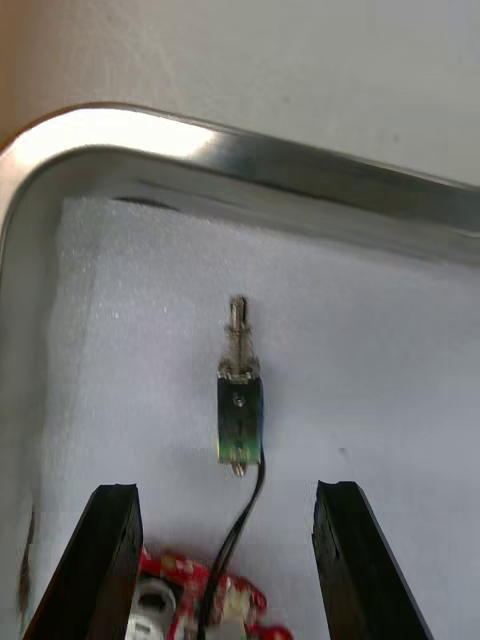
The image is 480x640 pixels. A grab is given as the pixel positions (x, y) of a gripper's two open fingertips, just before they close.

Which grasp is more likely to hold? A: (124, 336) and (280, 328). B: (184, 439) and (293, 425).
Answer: B

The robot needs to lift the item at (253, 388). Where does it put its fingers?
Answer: [[184, 390], [291, 389]]

